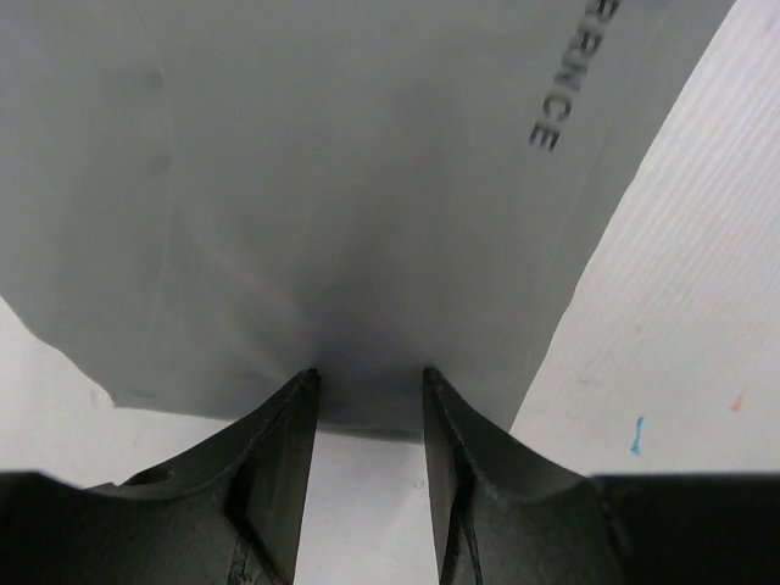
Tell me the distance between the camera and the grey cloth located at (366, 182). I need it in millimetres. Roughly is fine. 133
